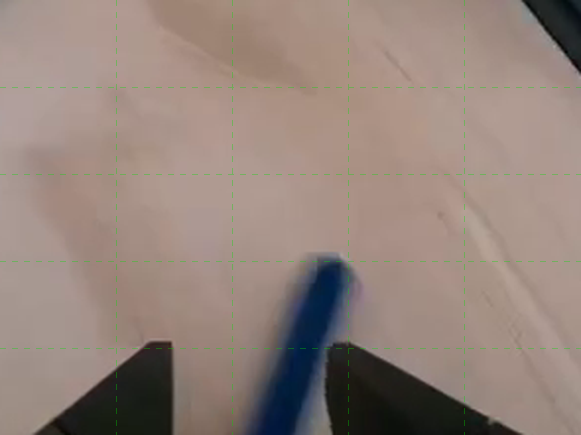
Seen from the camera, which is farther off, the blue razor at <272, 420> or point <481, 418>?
The blue razor at <272, 420>

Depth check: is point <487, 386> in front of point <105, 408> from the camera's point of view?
No

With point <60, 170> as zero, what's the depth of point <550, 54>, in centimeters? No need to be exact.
6 centimetres

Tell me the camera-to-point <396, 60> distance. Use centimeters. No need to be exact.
18 centimetres

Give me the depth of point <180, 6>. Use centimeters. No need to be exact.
17 centimetres

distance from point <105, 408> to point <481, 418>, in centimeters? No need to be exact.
5 centimetres

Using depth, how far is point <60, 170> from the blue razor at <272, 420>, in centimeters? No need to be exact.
7 centimetres

